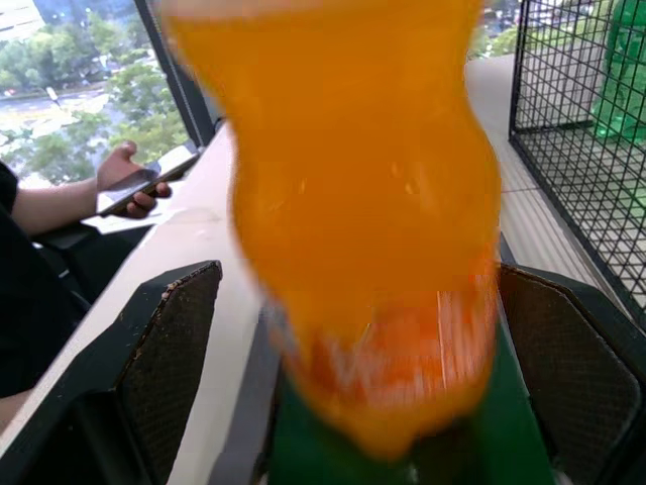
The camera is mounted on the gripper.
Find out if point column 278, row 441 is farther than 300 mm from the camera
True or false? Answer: False
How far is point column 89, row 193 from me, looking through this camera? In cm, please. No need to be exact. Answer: Around 67 cm
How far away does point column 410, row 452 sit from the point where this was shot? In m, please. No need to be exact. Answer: Around 0.10 m
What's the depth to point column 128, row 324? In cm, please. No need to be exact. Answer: Around 7 cm
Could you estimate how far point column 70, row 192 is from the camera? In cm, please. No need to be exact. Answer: Around 67 cm
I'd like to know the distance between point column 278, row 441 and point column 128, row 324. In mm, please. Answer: Around 70 mm
